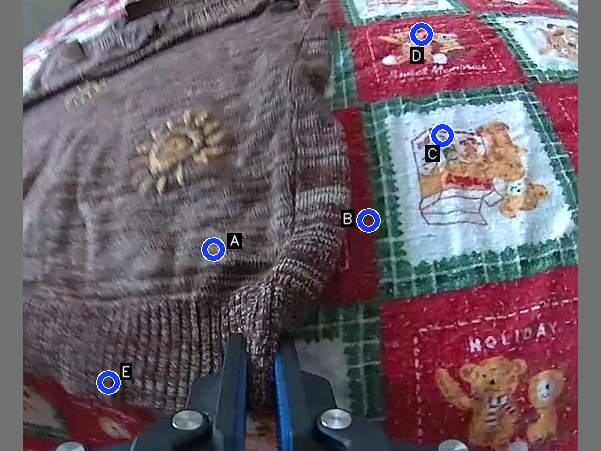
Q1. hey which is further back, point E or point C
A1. Point C

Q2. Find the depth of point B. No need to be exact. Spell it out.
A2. Fourteen centimetres

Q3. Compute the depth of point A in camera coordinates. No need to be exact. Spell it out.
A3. Fourteen centimetres

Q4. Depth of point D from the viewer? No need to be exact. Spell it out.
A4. Twenty-one centimetres

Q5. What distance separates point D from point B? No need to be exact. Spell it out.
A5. Fourteen centimetres

